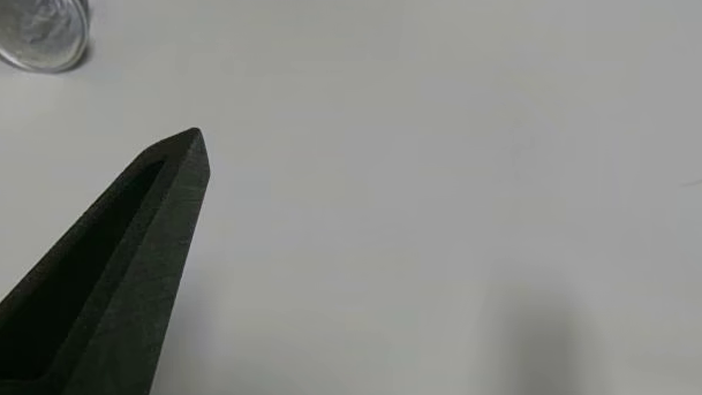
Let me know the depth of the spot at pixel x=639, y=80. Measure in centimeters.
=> Around 27.6 cm.
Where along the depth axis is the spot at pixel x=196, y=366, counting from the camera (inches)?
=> Its depth is about 8.1 in.
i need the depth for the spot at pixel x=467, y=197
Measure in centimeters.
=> Maybe 24.1 cm.
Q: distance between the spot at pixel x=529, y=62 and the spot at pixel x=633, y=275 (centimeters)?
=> Close to 9.8 cm.
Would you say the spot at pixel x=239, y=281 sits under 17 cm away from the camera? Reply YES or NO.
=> NO
